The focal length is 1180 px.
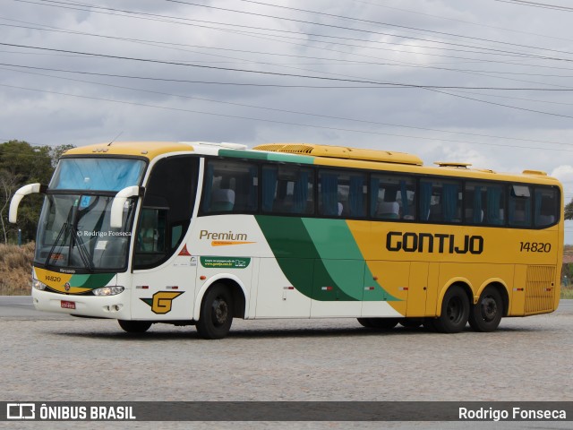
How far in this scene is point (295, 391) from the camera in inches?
546

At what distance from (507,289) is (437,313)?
7.70 ft

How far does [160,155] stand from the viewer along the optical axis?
20.5 meters

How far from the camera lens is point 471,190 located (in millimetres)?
26141

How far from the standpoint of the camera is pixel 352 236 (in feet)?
77.5

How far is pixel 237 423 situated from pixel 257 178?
1092 centimetres

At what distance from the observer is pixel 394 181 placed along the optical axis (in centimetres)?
2456

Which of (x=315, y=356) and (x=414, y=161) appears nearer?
(x=315, y=356)

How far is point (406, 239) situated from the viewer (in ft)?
81.2

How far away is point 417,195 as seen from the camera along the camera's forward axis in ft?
81.8

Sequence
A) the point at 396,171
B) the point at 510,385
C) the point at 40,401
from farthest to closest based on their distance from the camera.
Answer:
the point at 396,171 > the point at 510,385 > the point at 40,401

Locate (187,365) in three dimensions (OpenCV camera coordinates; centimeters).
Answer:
(-137, 207, 1638)

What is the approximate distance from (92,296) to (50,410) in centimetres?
838

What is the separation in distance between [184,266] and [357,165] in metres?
4.91

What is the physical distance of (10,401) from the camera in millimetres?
12047

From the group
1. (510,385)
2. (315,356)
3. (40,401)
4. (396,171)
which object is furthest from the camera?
(396,171)

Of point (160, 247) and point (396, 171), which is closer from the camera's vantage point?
point (160, 247)

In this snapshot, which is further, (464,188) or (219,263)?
(464,188)

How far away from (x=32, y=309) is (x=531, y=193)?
12701 millimetres

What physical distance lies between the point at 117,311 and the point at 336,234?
5320 mm

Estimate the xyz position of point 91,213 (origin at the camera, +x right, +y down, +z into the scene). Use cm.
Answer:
(-331, -2, 2016)

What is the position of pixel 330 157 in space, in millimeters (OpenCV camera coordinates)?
(881, -1148, 23547)

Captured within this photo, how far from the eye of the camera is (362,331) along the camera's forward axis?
26.0 meters
